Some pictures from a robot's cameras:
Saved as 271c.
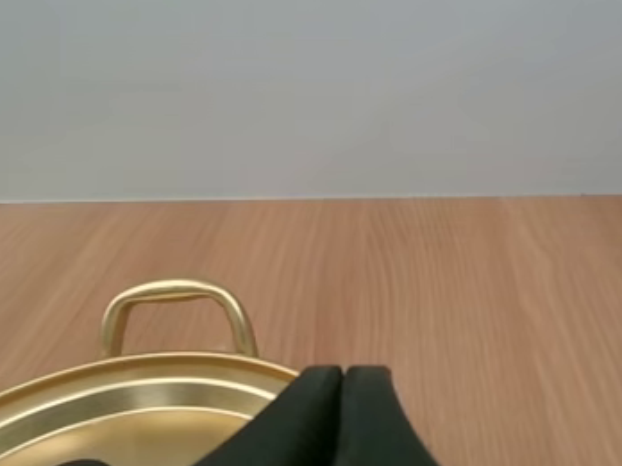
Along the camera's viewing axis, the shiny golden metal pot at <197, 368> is 248 mm out.
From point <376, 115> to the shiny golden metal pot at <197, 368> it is 269 mm.
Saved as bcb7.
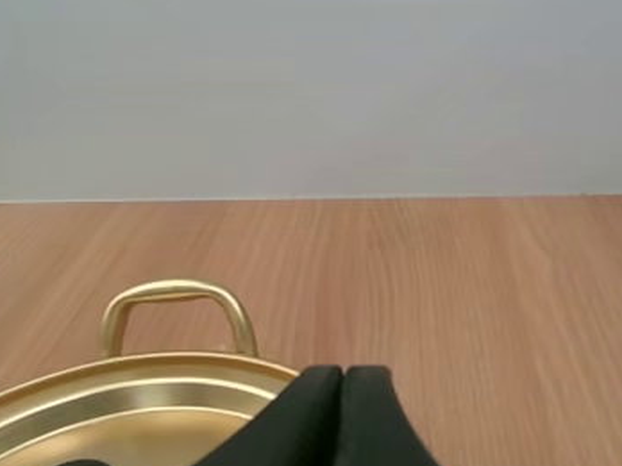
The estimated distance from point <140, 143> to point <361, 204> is 159 mm.
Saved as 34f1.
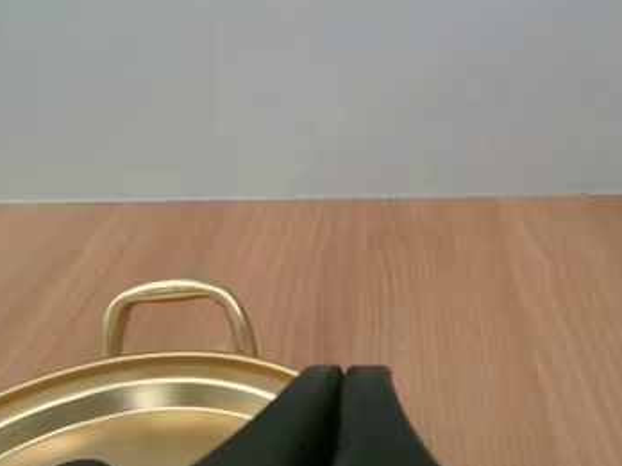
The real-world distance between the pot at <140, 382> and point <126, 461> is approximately 27 mm.
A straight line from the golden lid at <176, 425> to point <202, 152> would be 293 mm long.
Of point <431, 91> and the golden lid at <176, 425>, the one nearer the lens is the golden lid at <176, 425>.
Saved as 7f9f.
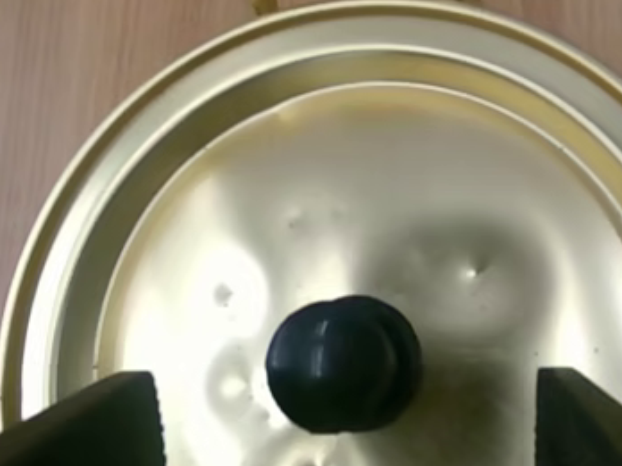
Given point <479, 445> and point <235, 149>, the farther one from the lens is point <235, 149>.
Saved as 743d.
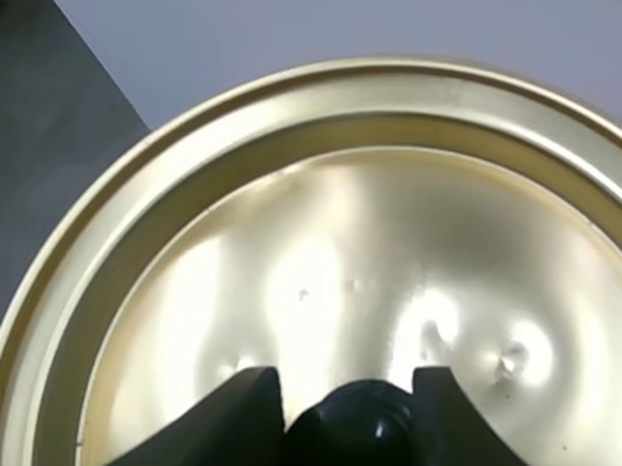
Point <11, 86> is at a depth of 2214 mm.
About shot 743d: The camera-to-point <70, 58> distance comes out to 2223 mm.
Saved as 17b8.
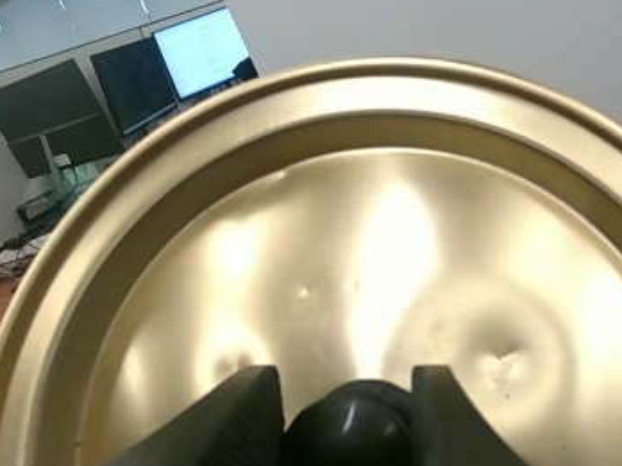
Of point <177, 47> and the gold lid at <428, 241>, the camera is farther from point <177, 47>.
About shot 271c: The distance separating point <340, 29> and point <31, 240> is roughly 244 mm.
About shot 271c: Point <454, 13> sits 428 mm from the camera.
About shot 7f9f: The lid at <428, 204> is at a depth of 153 mm.
